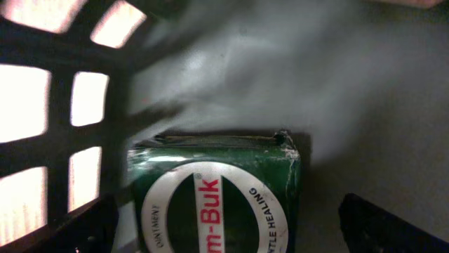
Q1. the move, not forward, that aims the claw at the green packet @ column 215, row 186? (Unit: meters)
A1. 0.003 m left / 0.018 m up

